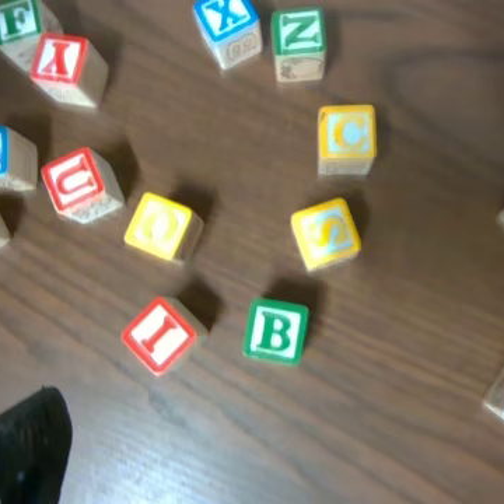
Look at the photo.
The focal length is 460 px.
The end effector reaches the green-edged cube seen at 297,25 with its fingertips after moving 0.9 cm to the right, 8.0 cm up and 21.6 cm forward.
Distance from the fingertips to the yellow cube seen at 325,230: 15.4 cm.
